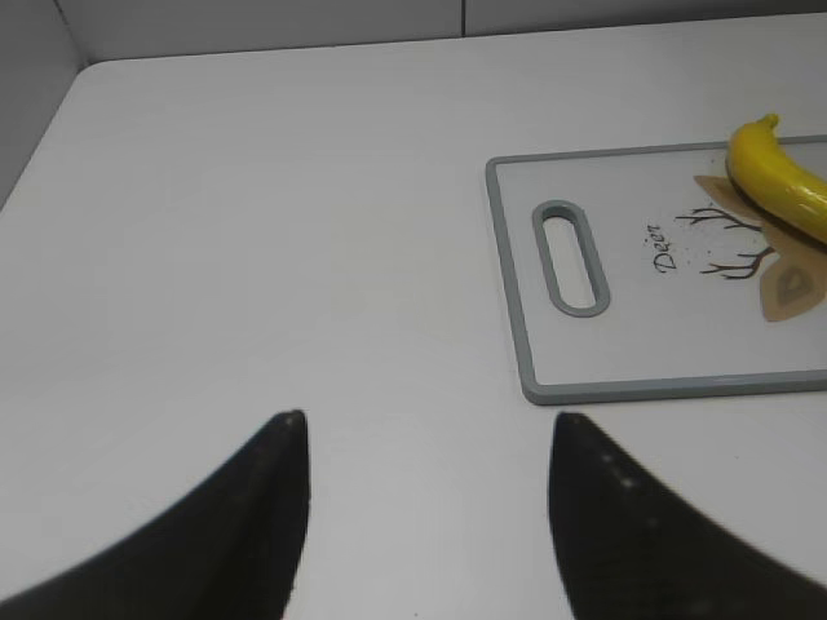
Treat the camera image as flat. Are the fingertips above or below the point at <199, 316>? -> Below.
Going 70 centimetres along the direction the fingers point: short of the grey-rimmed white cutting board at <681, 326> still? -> No.
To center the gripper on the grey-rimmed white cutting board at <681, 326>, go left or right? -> Right.
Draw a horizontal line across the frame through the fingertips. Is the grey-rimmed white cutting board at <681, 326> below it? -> No.
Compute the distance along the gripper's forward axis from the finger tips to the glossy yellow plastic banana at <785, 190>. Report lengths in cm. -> 33.6 centimetres.
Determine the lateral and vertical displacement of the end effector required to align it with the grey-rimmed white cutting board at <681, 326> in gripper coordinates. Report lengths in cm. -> 16.4 centimetres to the right, 9.0 centimetres down.
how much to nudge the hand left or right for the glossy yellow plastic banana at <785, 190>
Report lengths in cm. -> 24.8 centimetres to the right.
